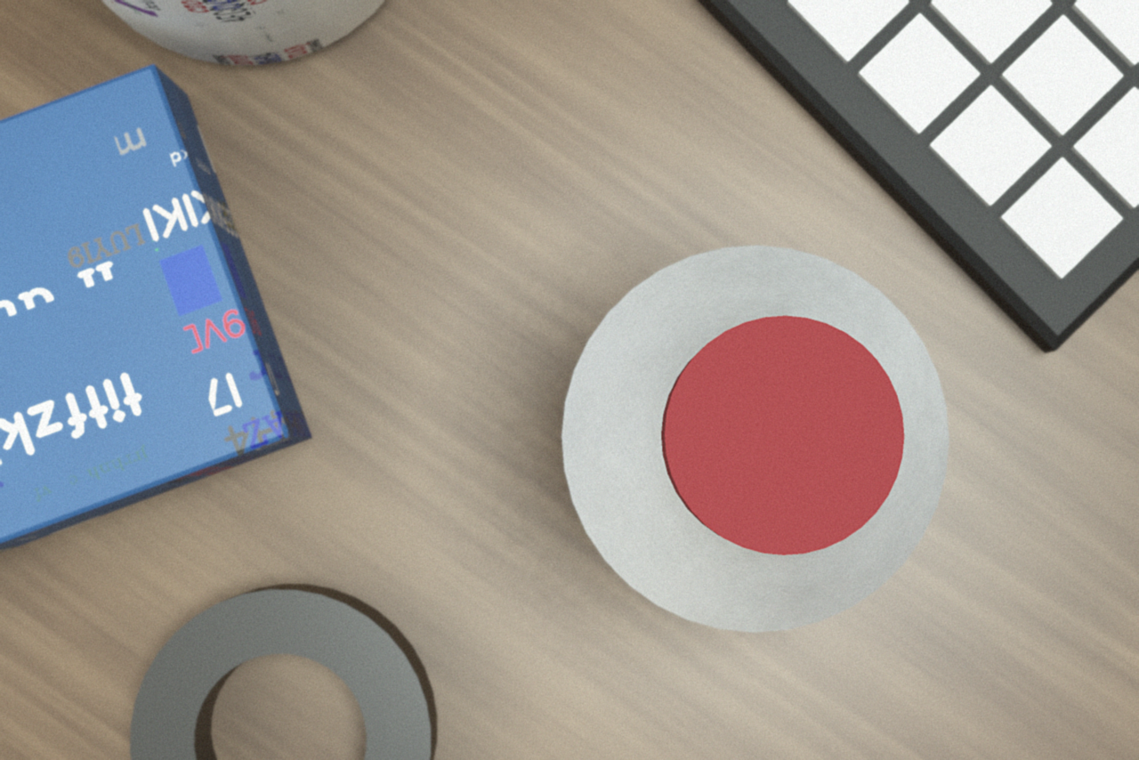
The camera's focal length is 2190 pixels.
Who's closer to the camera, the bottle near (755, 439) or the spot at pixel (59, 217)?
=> The bottle near (755, 439).
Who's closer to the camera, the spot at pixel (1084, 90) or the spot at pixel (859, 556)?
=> The spot at pixel (859, 556).
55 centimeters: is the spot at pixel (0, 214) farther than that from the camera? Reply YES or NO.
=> NO.
